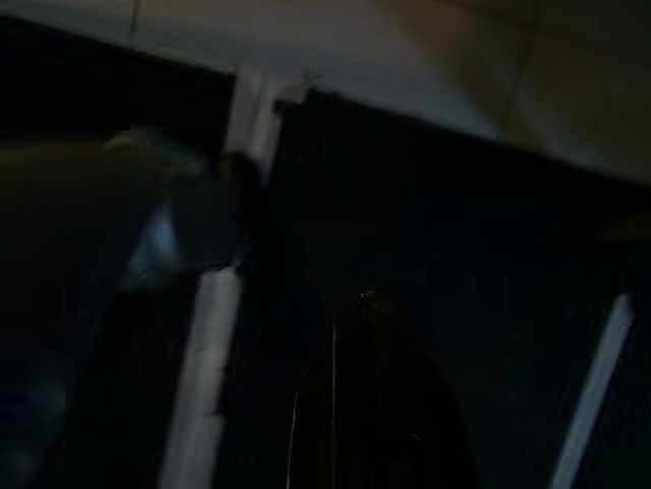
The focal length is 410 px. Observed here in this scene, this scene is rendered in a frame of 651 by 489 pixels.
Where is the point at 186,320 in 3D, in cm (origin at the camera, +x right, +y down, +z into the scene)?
(-21.6, 12.2, 63.5)

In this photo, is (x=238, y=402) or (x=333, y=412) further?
(x=238, y=402)

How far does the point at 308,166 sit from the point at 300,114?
75 millimetres

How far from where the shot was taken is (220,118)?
23.45 inches

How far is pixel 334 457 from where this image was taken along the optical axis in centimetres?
7.1

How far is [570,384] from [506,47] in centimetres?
53.7

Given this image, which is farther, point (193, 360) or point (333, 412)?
point (193, 360)

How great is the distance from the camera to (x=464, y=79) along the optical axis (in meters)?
0.60

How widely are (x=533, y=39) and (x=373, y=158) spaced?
29.2 cm

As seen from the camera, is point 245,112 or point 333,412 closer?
point 333,412

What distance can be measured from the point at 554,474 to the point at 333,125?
2.236 feet

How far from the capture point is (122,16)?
23.00 inches

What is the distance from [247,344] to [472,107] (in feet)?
1.64

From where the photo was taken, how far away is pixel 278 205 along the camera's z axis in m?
0.62

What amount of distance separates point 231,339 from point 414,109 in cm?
44.8

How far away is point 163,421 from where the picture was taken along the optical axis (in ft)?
2.17

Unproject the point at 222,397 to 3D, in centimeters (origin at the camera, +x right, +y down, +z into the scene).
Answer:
(-16.7, 25.1, 66.0)

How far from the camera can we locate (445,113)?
1.989 ft

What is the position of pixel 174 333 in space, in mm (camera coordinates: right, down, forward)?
(-236, 143, 638)

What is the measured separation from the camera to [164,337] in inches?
25.11

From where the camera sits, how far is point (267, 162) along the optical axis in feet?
1.99
